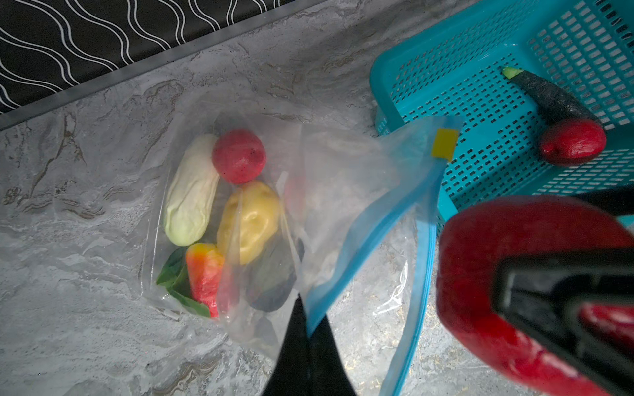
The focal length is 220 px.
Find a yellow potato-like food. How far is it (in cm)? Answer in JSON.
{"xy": [261, 201], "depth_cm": 25.5}
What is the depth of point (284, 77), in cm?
33.2
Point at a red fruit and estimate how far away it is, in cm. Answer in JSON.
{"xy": [238, 155], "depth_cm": 25.9}
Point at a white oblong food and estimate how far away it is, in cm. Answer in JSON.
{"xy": [194, 183], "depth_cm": 25.4}
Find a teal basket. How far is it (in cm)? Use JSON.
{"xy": [566, 40], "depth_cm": 31.9}
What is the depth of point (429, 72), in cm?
29.8
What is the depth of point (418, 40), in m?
0.233
